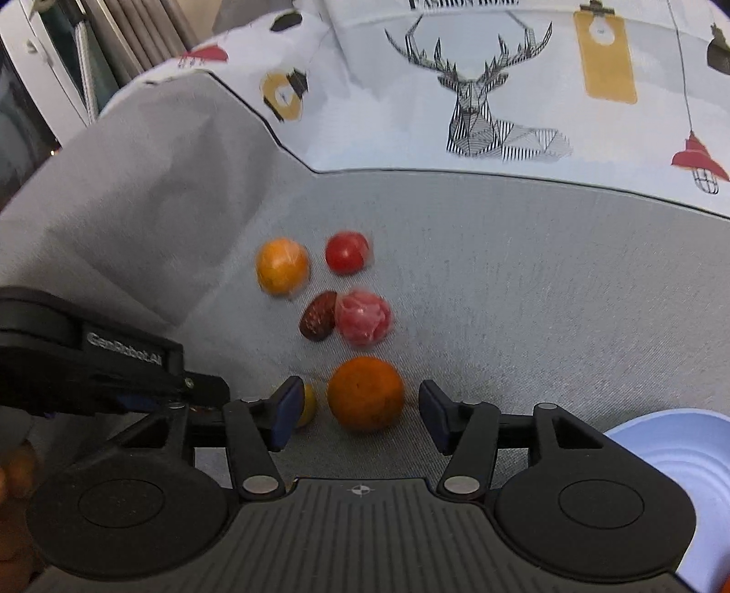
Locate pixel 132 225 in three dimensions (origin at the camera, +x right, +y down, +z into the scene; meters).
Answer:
(-0.170, -0.058, 0.204)

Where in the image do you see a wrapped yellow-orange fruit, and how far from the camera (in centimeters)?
[281, 267], 22.3 centimeters

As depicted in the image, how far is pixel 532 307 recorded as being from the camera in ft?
0.60

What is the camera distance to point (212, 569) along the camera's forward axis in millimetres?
32

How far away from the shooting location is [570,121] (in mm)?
253

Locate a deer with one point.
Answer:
(479,113)

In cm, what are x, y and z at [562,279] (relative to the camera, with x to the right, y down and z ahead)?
(12.5, -1.6, 18.7)

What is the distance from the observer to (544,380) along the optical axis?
0.514ft

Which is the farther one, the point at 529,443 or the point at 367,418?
the point at 367,418

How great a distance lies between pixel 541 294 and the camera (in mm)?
186

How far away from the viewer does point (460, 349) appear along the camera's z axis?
0.598ft

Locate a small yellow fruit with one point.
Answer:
[310,404]

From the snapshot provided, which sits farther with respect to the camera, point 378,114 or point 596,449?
point 378,114

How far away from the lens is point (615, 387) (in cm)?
13.9

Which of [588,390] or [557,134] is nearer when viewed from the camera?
[588,390]

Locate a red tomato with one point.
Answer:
[346, 251]

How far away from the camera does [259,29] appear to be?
32.4cm

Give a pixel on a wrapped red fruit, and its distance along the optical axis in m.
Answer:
(363, 318), 0.185 m

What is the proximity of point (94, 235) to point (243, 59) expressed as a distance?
238mm

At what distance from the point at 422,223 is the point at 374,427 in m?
0.16

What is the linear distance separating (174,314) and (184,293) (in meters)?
0.02

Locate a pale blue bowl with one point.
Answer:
[675, 456]

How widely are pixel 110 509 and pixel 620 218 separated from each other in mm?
303
